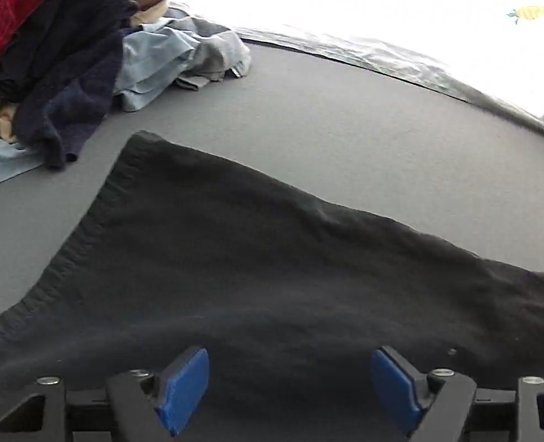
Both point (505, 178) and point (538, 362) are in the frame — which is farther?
point (505, 178)

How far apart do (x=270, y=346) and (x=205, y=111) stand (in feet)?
1.061

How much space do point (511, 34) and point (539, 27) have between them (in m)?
0.046

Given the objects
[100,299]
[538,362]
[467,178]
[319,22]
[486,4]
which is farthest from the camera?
[319,22]

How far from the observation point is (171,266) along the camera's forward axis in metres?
0.267

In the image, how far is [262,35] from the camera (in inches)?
26.64

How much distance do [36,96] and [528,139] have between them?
612 millimetres

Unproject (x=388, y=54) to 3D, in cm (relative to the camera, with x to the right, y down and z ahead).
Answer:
(17.8, -26.4, 60.0)

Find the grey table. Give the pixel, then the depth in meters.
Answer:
[402,131], 0.451 meters

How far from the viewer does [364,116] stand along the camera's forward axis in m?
0.475

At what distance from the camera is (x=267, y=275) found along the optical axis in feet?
0.864

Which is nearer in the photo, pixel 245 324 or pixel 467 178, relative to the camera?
pixel 245 324

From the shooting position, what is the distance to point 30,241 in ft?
1.001

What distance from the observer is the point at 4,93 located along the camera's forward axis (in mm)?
415

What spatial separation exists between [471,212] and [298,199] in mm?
172

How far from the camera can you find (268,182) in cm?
28.4

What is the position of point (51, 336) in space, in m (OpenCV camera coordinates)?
(-0.140, 0.069, 0.230)

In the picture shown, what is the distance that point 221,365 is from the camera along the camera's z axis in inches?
8.68
